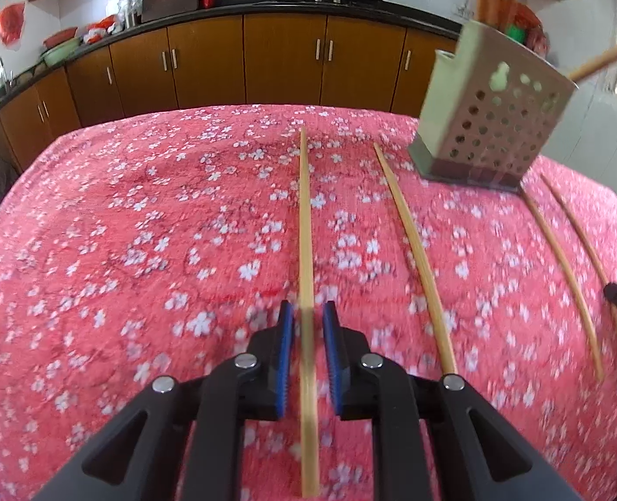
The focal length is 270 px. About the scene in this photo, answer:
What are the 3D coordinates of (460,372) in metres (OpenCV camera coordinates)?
(0.073, 0.059, 0.105)

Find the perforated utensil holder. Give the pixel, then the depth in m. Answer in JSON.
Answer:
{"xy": [492, 131], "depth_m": 0.156}

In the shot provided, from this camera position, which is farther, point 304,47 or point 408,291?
point 304,47

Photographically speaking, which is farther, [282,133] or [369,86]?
[369,86]

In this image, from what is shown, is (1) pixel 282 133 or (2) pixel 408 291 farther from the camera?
(1) pixel 282 133

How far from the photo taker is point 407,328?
119mm

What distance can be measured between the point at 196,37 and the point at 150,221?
1201 mm

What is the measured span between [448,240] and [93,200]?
0.26 metres

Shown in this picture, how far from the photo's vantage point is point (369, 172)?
0.19 meters

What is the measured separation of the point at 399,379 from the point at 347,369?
0.02 meters

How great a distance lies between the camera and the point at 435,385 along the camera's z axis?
67 millimetres

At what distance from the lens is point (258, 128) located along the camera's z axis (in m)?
0.22

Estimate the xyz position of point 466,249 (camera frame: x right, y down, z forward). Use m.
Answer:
(0.102, 0.000, 0.152)

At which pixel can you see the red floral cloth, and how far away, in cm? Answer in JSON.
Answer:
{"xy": [133, 231], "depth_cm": 14.3}

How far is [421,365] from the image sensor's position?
10.8 centimetres

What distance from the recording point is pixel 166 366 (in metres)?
0.10

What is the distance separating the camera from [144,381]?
0.09 meters

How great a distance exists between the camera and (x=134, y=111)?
106.6cm

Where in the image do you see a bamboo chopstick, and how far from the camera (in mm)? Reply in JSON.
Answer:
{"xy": [306, 240], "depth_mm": 145}
